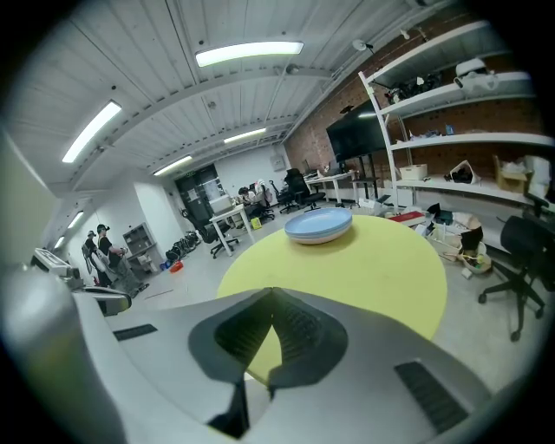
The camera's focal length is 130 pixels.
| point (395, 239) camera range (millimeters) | 277 |
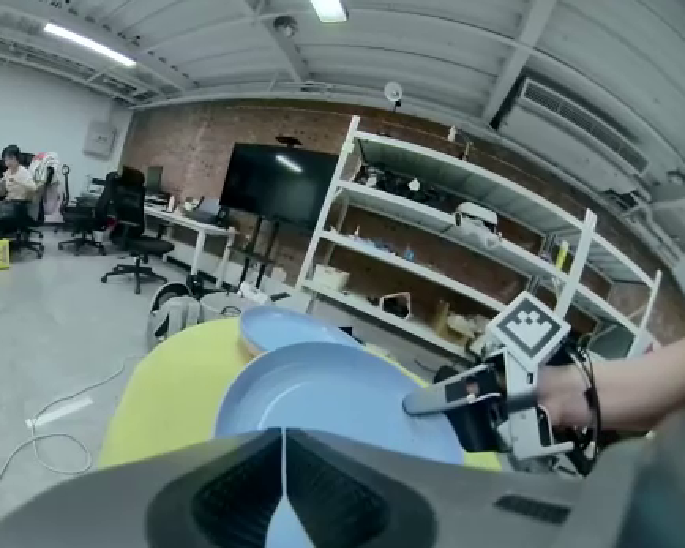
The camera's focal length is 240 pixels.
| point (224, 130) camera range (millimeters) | 2776 |
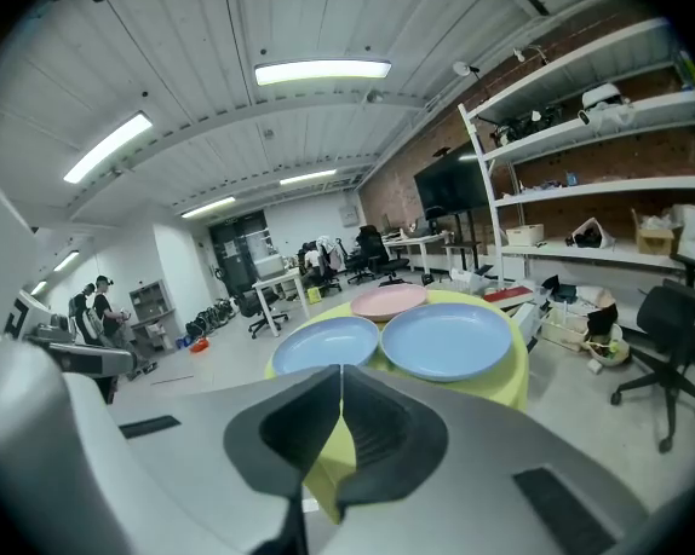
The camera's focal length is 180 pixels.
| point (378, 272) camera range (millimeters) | 2744 |
